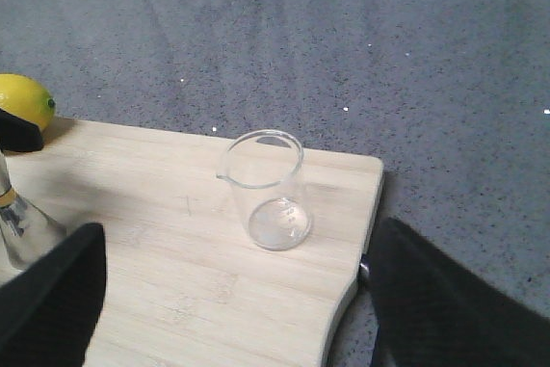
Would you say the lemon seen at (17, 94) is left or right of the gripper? Left.
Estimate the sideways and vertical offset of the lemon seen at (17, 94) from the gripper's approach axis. Left 0.191 meters and down 0.047 meters.
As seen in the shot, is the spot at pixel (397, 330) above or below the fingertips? Below.
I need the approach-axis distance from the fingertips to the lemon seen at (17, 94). 0.293 meters.
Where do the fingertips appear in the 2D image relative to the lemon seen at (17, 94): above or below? Below.
